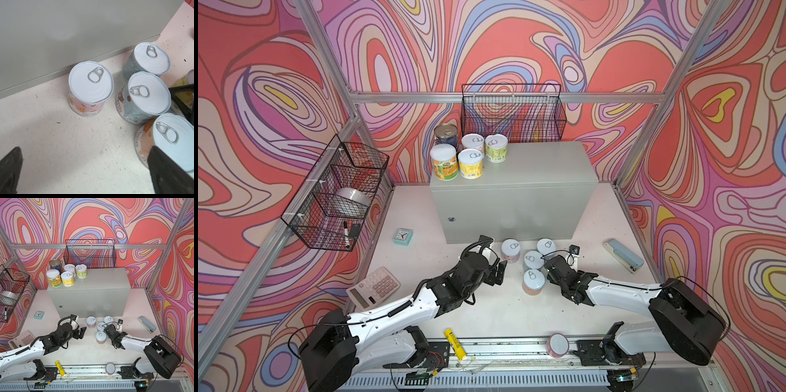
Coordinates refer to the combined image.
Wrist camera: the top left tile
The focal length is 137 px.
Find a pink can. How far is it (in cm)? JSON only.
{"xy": [90, 84], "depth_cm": 22.2}
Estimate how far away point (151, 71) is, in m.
0.254
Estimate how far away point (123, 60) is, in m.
0.338
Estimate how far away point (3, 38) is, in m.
0.163
